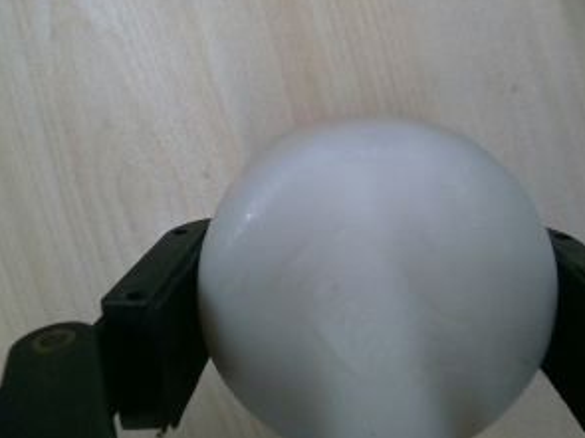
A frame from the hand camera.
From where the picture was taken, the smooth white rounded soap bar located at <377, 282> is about 65 mm away.
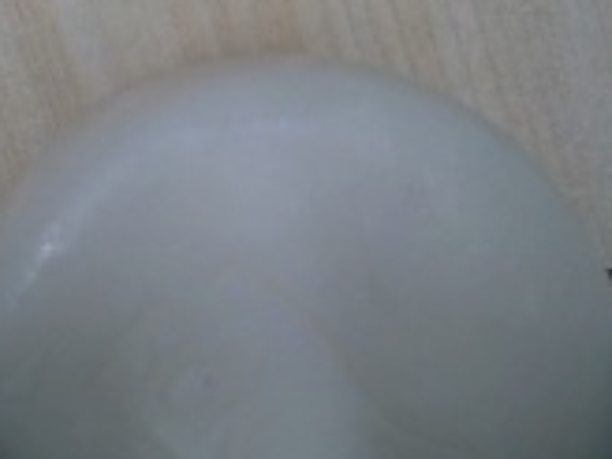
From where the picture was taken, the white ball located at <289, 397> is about 65 mm away.
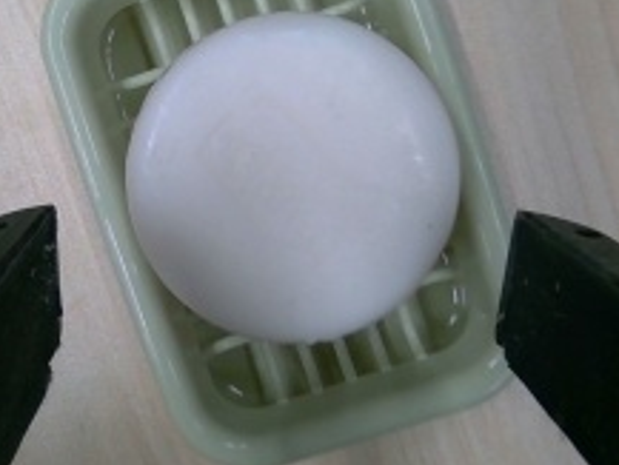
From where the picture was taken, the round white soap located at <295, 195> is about 114 mm away.
